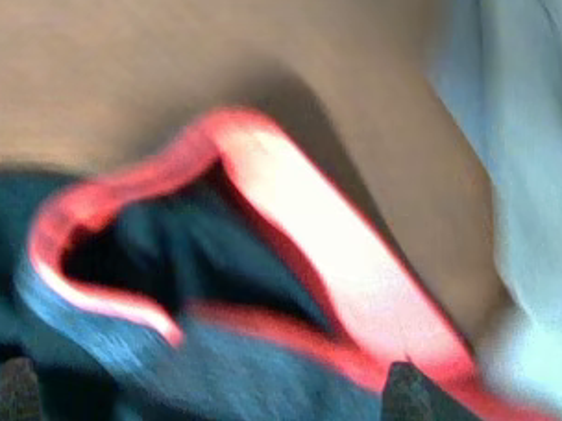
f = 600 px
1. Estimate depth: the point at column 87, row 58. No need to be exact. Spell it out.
Thirty centimetres
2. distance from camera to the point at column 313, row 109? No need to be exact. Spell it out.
Twenty-nine centimetres
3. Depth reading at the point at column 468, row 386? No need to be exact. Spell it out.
Twenty-seven centimetres
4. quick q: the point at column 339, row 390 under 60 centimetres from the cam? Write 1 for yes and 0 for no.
1
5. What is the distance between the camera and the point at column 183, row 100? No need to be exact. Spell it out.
Thirty centimetres
